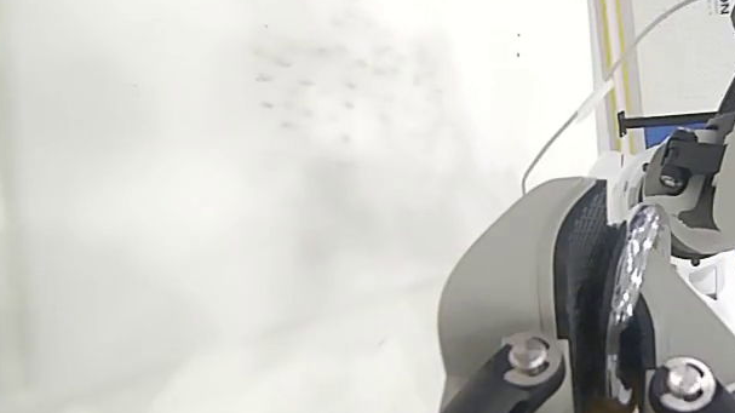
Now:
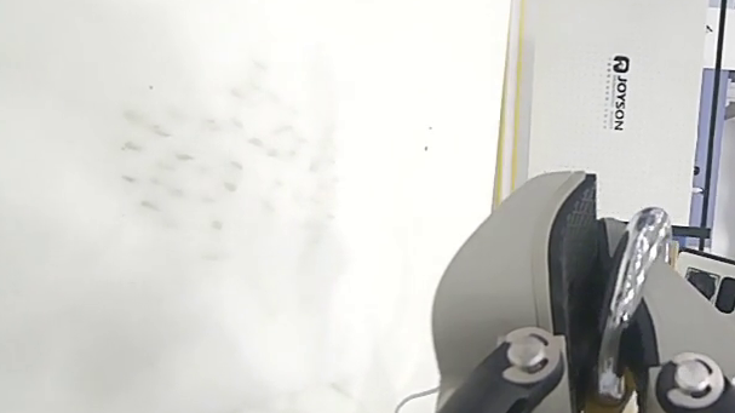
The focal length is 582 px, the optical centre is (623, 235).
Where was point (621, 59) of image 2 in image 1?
out of view
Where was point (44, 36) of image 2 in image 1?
out of view
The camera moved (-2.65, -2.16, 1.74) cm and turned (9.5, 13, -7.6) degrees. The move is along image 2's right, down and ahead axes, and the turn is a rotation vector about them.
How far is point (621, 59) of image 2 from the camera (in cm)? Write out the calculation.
Same point in image 1: out of view, so can't triangulate
Depth by eye ~ 287.8 cm
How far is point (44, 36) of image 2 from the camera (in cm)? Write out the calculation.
Same point in image 1: out of view, so can't triangulate
Depth by eye ~ 15.7 cm
